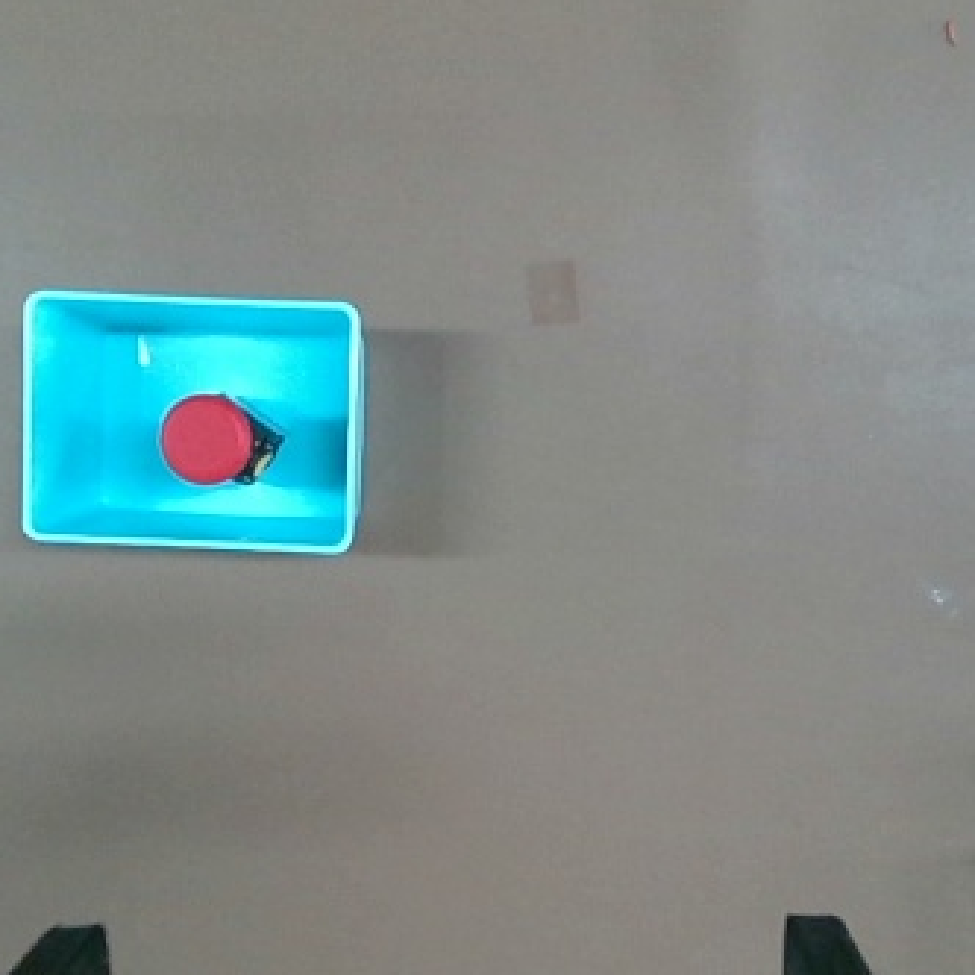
[request] Can you tell whether the red button seen at [207, 439] is broader than 0.63 inches?
[reply] Yes
[request] How far is the red button seen at [207, 439] from where the picture was taken? A rough figure will do.
[reply] Roughly 19 inches
